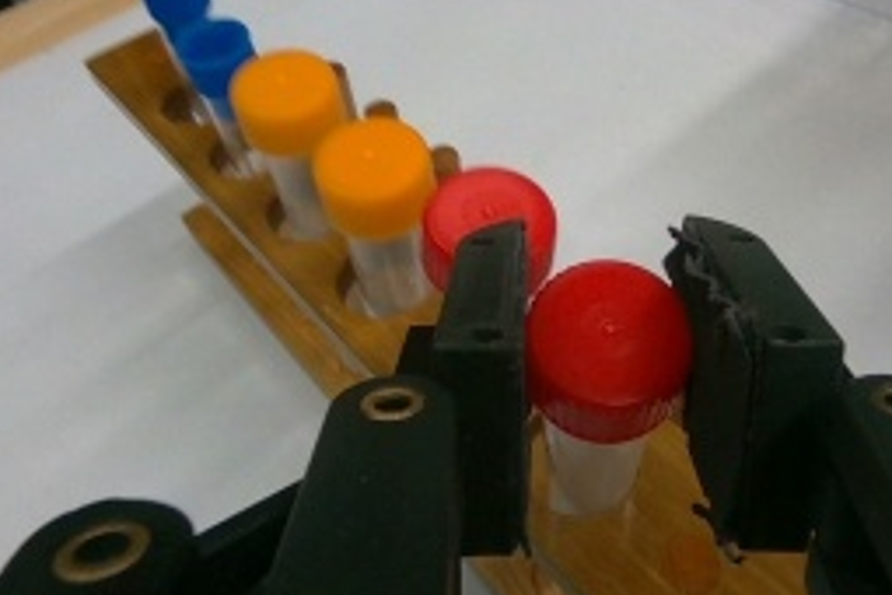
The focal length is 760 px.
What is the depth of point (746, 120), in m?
0.317
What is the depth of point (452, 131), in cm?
32.6
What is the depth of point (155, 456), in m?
0.237
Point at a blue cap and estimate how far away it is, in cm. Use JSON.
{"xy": [215, 47], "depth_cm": 17.0}
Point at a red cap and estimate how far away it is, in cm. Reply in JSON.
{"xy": [606, 320], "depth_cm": 9.0}
